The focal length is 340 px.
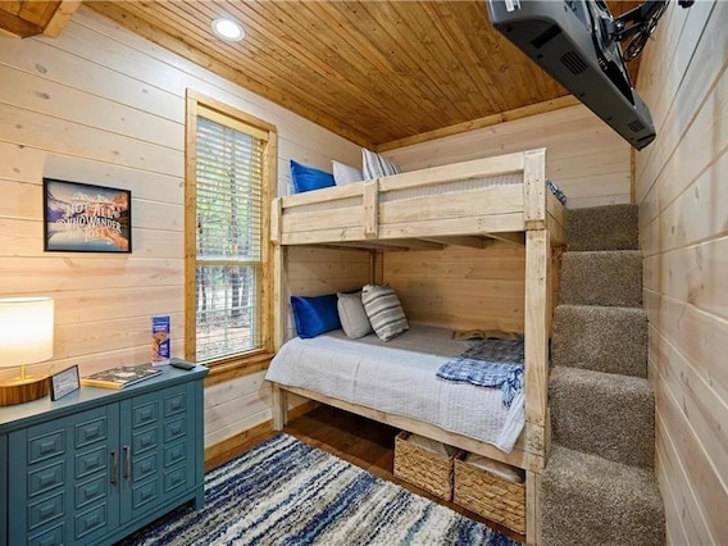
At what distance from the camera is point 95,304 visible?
5.69ft

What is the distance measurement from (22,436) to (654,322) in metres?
2.58

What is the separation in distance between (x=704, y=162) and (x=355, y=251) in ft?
9.08

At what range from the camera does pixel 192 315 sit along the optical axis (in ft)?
6.99

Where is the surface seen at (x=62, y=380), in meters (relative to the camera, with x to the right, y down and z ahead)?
(-1.25, 0.44, 1.42)

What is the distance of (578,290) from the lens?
6.59 ft

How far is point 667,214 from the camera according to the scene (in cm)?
130

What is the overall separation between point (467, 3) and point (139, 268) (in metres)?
2.23

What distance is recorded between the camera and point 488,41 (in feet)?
6.53

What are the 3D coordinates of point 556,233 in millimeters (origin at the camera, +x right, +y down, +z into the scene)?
(1142, -231, 1967)

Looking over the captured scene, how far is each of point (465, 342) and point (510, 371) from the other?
0.74m

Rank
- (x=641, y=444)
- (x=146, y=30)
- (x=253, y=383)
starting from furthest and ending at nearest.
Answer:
1. (x=253, y=383)
2. (x=146, y=30)
3. (x=641, y=444)

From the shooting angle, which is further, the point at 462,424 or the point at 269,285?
the point at 269,285

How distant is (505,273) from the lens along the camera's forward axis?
2.91 m

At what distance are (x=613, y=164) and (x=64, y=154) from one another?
11.3 feet

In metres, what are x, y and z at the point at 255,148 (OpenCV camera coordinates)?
(-0.82, -0.95, 2.57)

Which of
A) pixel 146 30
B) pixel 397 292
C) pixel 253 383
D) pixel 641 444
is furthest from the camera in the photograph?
pixel 397 292

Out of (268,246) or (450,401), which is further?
(268,246)

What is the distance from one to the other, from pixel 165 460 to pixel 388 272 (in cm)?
250

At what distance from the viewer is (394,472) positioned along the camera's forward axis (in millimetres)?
2018

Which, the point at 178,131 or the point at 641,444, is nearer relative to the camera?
the point at 641,444

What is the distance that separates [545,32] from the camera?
0.59 metres

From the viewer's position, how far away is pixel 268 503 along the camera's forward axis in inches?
70.0
